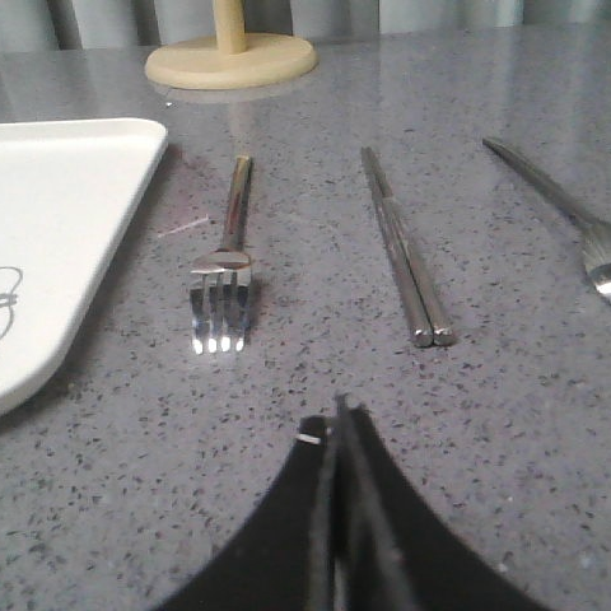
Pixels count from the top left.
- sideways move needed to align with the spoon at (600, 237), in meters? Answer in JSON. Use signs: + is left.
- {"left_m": -0.113}
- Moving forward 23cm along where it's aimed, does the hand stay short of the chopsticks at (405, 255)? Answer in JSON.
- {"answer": false}
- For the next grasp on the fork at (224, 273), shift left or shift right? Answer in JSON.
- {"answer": "left"}
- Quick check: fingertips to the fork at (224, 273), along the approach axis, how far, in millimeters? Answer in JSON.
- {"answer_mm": 129}
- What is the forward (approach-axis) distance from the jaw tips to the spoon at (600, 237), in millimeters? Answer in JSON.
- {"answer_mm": 165}
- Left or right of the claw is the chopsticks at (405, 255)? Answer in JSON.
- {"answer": "right"}
